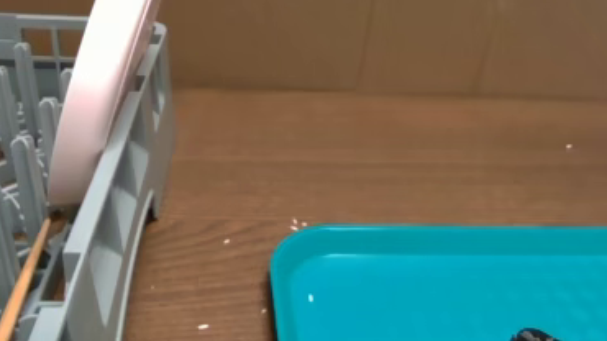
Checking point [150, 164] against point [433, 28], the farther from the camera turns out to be point [433, 28].
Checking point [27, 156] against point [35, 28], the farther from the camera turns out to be point [35, 28].
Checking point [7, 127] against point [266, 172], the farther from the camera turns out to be point [266, 172].
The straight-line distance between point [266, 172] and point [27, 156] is 0.214m.
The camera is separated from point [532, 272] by 0.382m.
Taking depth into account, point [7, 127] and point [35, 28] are 0.119m apart.
